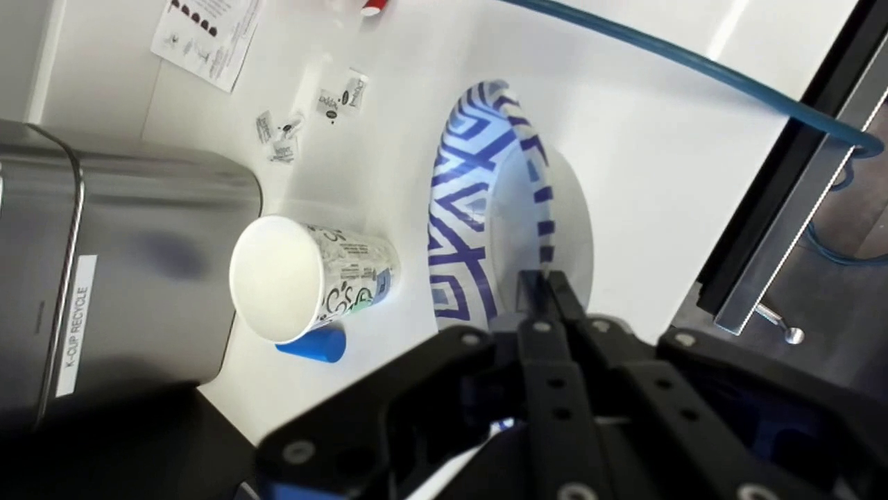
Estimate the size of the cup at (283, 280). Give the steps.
Real span ≈ 11.1 cm
Endpoints: (229, 268), (377, 301)
Span in pixels = √((377 - 229)² + (301 - 268)²) = 152 px
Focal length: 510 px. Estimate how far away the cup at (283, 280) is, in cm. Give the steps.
Depth = focal length · real span / span in pixels = 510 · 11.1 / 152 = 37.2 cm
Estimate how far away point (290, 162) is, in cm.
48.8
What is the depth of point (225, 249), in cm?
47.3
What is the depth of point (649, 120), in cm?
34.4
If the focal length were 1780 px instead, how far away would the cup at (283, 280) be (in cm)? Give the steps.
Depth = focal length · real span / span in pixels = 1780 · 11.1 / 152 = 130.0 cm
